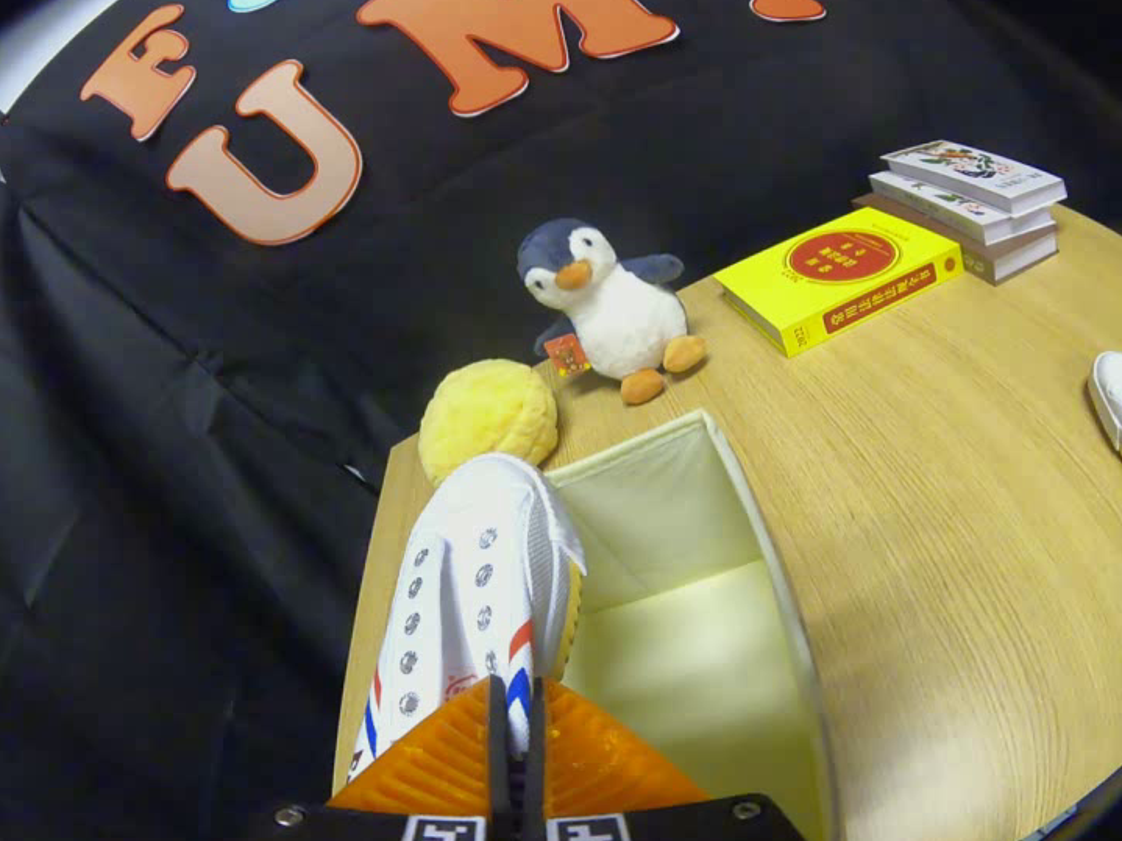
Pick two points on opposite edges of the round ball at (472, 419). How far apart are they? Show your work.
Real size ≈ 15.0 cm
Endpoints: (418, 430), (558, 404)
Size in the image = √((558 - 418)² + (430 - 404)²) = 142 px
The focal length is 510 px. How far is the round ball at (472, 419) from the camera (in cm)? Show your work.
Depth = focal length × real size / size in the image = 510 × 15.0 / 142 = 53.9 cm
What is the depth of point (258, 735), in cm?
71.7
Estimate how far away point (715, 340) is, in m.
0.542
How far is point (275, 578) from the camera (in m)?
0.914
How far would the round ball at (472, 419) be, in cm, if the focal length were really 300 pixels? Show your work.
Depth = focal length × real size / size in the image = 300 × 15.0 / 142 = 31.7 cm
